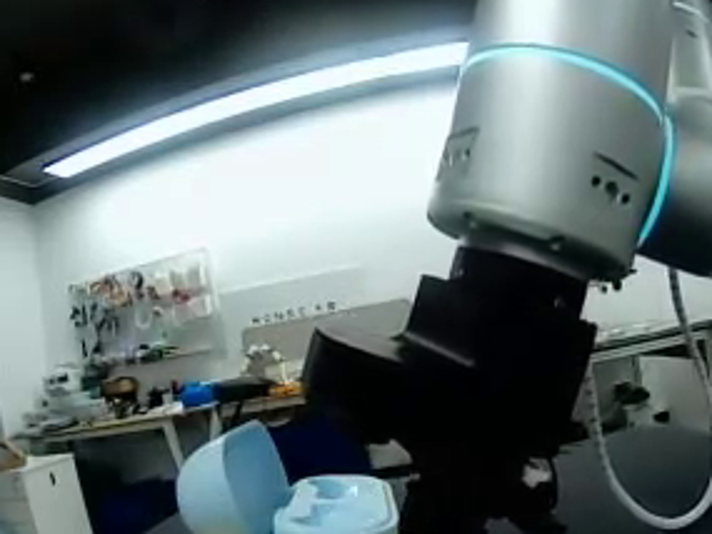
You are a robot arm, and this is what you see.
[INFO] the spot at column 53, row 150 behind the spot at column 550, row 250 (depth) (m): 3.05
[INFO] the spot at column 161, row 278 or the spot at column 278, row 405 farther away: spot at column 161, row 278
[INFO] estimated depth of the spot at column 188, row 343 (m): 3.27
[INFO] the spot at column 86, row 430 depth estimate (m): 2.64
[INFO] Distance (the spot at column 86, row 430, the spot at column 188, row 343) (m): 0.90
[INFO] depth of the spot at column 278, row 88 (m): 2.97
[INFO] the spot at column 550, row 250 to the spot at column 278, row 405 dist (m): 2.57
